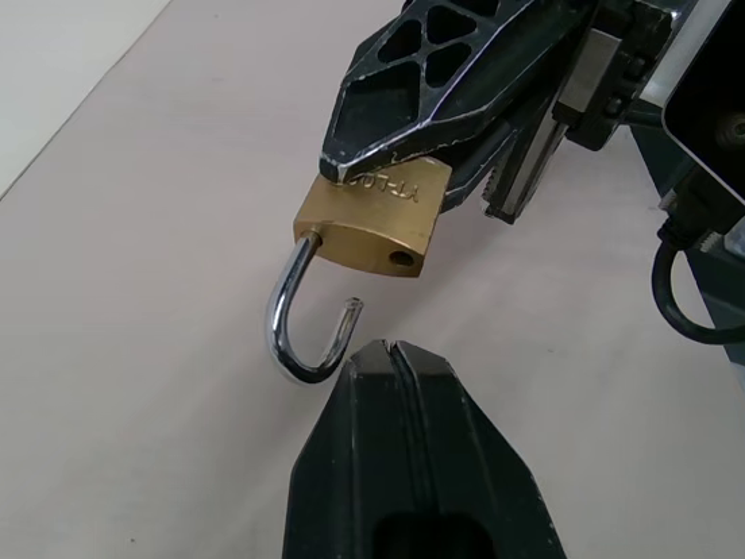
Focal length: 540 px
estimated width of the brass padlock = 23mm
